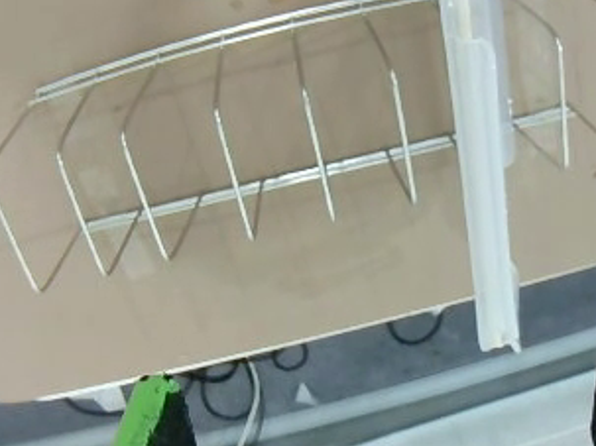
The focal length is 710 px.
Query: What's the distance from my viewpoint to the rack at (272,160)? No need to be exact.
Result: 16 in
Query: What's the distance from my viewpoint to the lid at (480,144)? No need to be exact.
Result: 9 in
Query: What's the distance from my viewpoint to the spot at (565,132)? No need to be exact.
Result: 16 in
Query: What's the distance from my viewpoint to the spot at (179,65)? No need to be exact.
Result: 15 in
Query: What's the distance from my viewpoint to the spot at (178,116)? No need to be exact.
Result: 16 in
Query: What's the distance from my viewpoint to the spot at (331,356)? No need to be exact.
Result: 63 in
